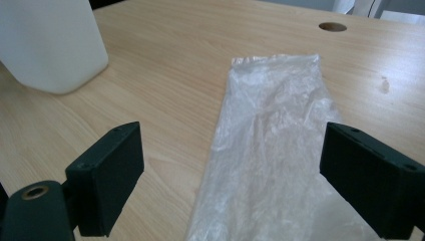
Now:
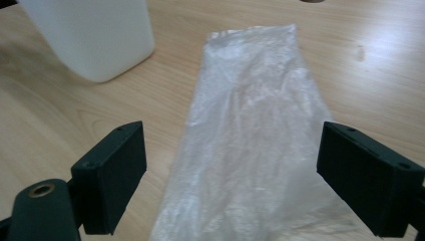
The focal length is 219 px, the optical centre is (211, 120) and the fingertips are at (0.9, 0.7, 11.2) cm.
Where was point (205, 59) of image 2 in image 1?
[230, 84]
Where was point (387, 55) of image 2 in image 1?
[413, 88]
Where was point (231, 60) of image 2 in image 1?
[255, 86]
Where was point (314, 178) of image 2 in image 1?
[344, 216]
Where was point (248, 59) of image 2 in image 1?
[272, 86]
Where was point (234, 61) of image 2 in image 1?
[258, 88]
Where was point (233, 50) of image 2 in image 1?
[257, 77]
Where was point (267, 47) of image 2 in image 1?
[291, 76]
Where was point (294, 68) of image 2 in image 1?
[318, 98]
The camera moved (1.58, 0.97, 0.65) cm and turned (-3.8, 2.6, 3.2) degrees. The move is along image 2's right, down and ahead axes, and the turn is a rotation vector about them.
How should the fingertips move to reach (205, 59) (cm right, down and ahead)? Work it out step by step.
Match in image 1: (230, 84)
Lens distortion: small
With the camera's turn undone = (230, 84) rotated by (3.8, -2.6, -3.2) degrees = (218, 68)
Shift in x = 218 - 205 = 13 px
Pixels from centre = 218 - 211 = 7 px
Depth = (focal length · move right - pixels from centre · move ahead) / shift = (219 · 1.58 - 7 · 0.65) / 13 = (346.02 - 4.55) / 13 = 341.47 / 13 = 26.3 cm
Right of the camera = (x - centre x) · depth / focal length = (205 - 211) · 26.3 / 219 = -0.7 cm
Down from the camera = (y - centre y) · depth / focal length = (59 - 120) · 26.3 / 219 = -7.3 cm
Offset = (right, down, depth) - fingertips = (-0.7, -7.3, 26.3) - (0.9, 0.7, 11.2) = (-1.6, -8.0, 15.1) cm
Between the fingers? no
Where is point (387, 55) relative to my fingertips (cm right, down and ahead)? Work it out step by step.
Match in image 1: (413, 88)
Lens distortion: small
With the camera's turn undone = (413, 88) rotated by (3.8, -2.6, -3.2) degrees = (395, 64)
Shift in y = 64 - 55 = 9 px, too small to triangulate
Estimated depth ≈ 26.4 cm
Right of the camera ≈ 21.4 cm
Down from the camera ≈ -7.9 cm
Offset = (right, down, depth) - fingertips = (21.4, -7.9, 26.4) - (0.9, 0.7, 11.2) = (20.5, -8.6, 15.2) cm
Between the fingers? no
